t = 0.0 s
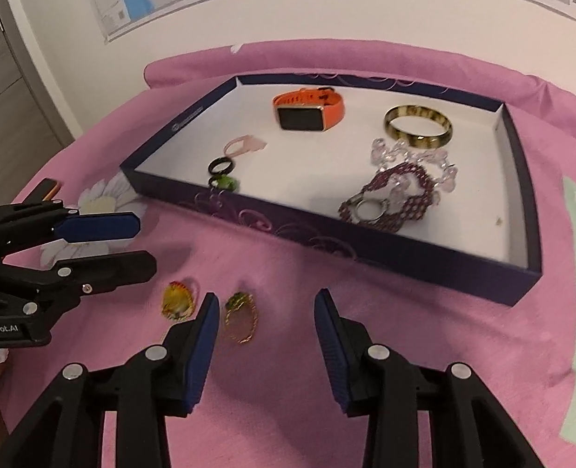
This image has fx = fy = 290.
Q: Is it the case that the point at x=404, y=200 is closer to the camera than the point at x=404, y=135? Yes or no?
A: Yes.
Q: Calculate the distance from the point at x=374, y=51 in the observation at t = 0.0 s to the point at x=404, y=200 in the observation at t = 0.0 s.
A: 23.5 centimeters.
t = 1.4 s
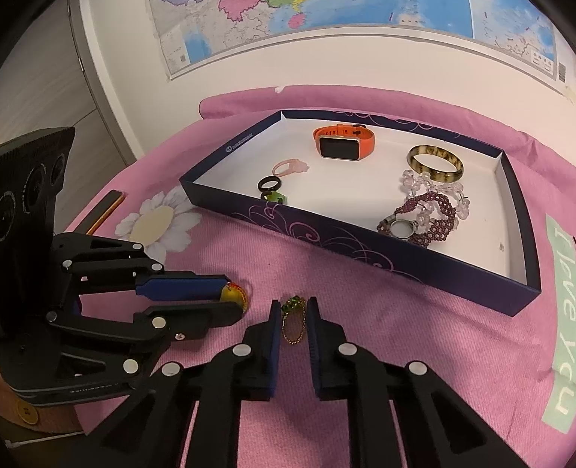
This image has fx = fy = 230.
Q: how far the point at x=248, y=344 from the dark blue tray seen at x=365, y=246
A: 8.3 centimeters.
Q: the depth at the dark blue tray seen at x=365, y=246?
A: 12.5 centimeters.
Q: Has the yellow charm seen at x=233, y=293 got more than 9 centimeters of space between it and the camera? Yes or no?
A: Yes.
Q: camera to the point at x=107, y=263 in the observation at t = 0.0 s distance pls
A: 11.8 centimeters.
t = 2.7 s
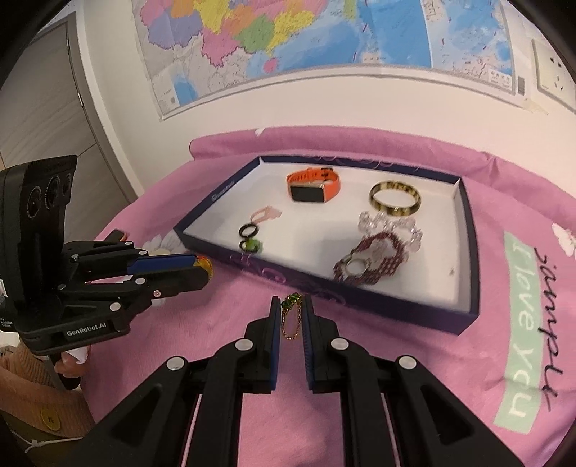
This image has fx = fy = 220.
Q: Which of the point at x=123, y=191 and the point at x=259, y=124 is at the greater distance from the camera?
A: The point at x=123, y=191.
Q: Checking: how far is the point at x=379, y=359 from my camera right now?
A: 7.1 centimeters.
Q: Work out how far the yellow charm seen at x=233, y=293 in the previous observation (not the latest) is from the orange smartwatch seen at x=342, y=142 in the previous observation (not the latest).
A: 17.3 centimeters.
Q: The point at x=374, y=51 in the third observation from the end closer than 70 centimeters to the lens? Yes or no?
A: Yes.
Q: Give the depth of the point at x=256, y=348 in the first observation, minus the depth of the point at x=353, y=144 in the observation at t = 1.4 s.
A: -7.9 centimeters.
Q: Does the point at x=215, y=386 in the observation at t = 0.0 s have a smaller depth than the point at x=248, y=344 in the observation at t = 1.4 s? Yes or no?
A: No.
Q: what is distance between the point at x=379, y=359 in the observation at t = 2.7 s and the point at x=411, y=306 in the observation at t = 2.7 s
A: 6.4 centimeters.
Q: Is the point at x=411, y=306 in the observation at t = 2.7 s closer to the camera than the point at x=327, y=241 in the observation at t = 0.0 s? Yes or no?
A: Yes.
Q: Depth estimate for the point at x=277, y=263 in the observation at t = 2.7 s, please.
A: 16.2 centimeters.
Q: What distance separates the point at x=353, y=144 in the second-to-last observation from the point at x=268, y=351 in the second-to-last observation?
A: 19.8 centimeters.
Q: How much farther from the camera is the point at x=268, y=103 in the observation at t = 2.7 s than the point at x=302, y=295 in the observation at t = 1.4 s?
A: 23.8 centimeters.
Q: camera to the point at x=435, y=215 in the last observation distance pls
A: 20.0 centimeters.
